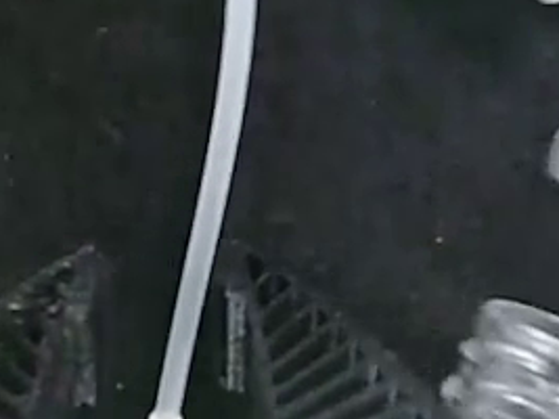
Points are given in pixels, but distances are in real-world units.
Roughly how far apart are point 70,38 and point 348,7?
3.6cm

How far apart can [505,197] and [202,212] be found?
1.57 inches

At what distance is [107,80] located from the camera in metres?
0.122

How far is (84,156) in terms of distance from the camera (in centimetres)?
12.4

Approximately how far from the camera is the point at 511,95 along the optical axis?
4.93 inches

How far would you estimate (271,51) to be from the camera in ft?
0.402

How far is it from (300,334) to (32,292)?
0.034 metres

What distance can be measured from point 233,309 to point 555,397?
0.130 ft

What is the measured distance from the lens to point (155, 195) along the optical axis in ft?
0.413

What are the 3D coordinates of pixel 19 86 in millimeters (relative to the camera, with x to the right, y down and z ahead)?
(-34, -16, 122)

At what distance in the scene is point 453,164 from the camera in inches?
4.99

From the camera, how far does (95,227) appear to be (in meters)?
0.127

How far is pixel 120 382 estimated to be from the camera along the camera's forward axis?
5.18 inches

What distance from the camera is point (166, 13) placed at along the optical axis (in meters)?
0.121

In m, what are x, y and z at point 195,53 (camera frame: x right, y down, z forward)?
(-0.011, -0.020, 0.122)

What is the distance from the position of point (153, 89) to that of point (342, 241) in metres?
0.032

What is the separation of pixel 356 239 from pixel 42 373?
4.5 cm

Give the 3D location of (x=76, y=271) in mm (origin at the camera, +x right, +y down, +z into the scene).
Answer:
(-27, 8, 123)
